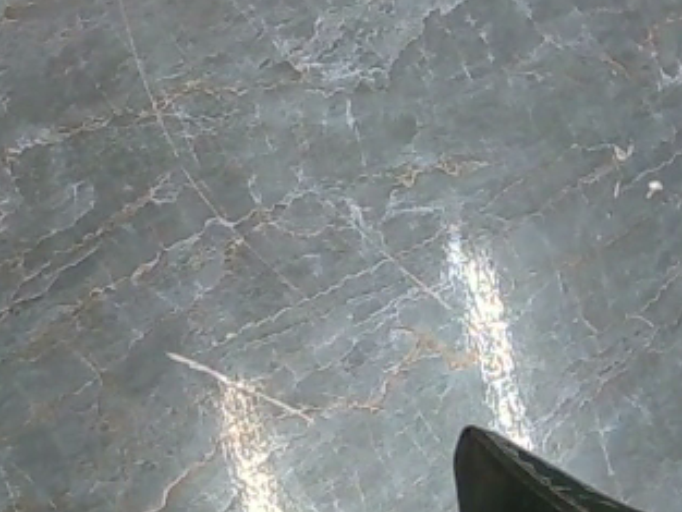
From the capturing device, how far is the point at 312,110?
36.6 centimetres

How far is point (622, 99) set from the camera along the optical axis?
1.438 ft

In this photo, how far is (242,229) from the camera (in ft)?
1.139

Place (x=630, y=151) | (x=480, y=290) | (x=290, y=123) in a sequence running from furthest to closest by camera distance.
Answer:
(x=630, y=151) > (x=480, y=290) > (x=290, y=123)

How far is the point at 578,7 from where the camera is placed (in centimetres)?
43.2

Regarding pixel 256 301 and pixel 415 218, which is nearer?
pixel 256 301

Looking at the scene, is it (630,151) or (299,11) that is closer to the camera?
(299,11)

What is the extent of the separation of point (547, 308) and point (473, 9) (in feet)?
0.455

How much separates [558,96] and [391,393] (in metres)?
0.162

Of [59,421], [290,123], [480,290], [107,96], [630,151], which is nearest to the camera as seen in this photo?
[59,421]

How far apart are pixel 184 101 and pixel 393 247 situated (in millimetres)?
108

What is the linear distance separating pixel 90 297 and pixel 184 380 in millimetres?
49

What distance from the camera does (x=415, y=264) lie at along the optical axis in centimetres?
38.0

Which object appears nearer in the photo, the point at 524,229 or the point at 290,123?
the point at 290,123

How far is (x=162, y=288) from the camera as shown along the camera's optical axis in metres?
0.329

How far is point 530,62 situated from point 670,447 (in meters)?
0.196

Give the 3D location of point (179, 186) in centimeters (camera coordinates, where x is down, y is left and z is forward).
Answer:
(-2.7, 6.4, 33.7)

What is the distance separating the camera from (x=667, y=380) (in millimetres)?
433

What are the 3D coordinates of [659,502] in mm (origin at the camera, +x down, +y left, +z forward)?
(119, -152, 424)

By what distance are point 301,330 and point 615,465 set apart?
0.563 feet

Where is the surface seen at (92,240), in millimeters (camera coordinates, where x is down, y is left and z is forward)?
(-6, 95, 320)

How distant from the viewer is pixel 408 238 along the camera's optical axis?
1.245 feet

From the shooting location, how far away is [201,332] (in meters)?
0.335
